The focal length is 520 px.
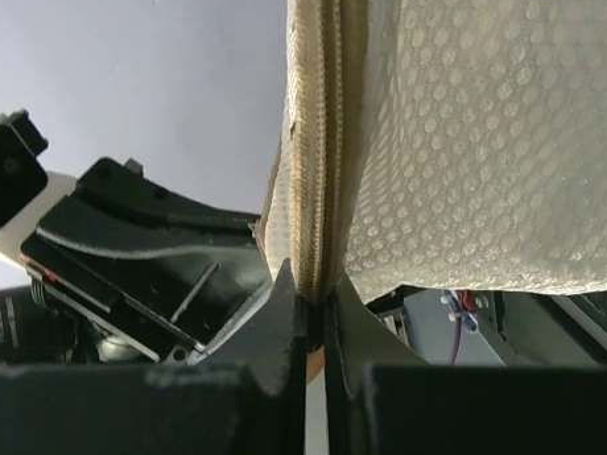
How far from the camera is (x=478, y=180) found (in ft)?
0.457

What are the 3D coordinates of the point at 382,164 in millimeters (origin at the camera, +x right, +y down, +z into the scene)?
(20, -16, 133)

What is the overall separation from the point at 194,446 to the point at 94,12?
695 millimetres

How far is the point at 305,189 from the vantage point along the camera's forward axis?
10.4cm

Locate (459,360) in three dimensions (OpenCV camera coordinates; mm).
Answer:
(194, 165, 640)

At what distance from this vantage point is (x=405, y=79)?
0.124 meters

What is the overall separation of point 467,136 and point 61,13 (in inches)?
24.80

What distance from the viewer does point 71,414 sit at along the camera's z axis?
0.033 metres

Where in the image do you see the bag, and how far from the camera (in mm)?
[531,78], 130 mm

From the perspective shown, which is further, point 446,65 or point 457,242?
point 457,242

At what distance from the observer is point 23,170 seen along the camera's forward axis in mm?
257

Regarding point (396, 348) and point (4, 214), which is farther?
point (4, 214)

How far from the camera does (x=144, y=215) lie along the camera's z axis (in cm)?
23.7

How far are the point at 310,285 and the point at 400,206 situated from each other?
0.133ft

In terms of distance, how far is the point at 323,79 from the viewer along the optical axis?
95 millimetres

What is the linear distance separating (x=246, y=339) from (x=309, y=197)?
0.032 meters

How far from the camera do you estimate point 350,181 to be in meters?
0.105

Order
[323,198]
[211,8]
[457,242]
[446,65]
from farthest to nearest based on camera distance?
[211,8] → [457,242] → [446,65] → [323,198]
